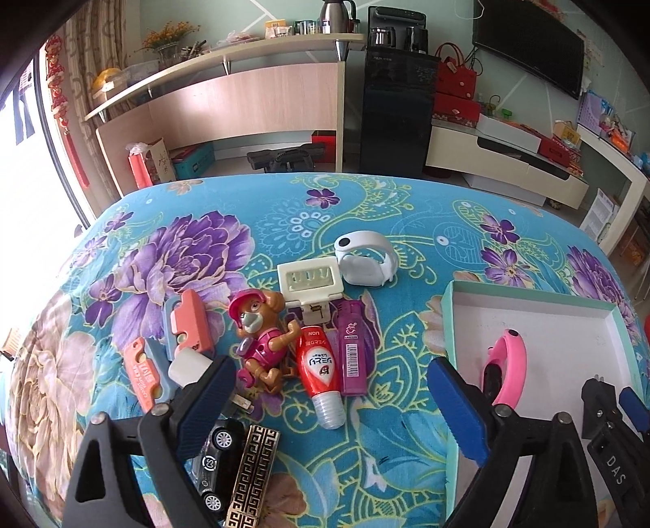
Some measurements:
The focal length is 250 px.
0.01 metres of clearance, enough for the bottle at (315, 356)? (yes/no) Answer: No.
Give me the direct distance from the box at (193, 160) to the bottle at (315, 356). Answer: Approximately 156.6 centimetres.
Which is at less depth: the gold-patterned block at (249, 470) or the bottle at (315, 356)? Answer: The closer one is the gold-patterned block.
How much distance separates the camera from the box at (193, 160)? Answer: About 121.6 centimetres from the camera.
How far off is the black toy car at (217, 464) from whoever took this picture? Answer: Looks like 10.5 centimetres.
